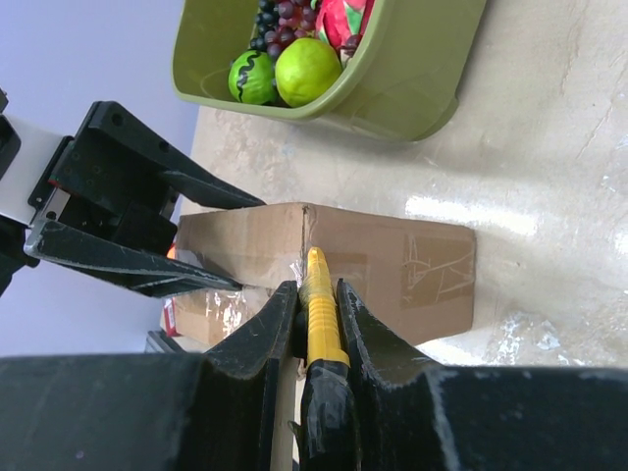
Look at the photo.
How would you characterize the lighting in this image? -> Bright, with reflections on the surface.
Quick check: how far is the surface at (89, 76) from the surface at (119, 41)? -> 9.0 centimeters
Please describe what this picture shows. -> A wrist-mounted camera view shows black gripper fingers around a brown cardboard box on a pale, worn surface, with a green container of colorful fruit-like items nearby.
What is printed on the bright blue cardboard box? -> The cardboard box is brown, not bright blue.
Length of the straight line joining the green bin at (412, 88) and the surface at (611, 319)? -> 24.3 centimeters
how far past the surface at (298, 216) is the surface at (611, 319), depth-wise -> 7.3 centimeters
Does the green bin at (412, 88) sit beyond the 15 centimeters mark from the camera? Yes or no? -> yes
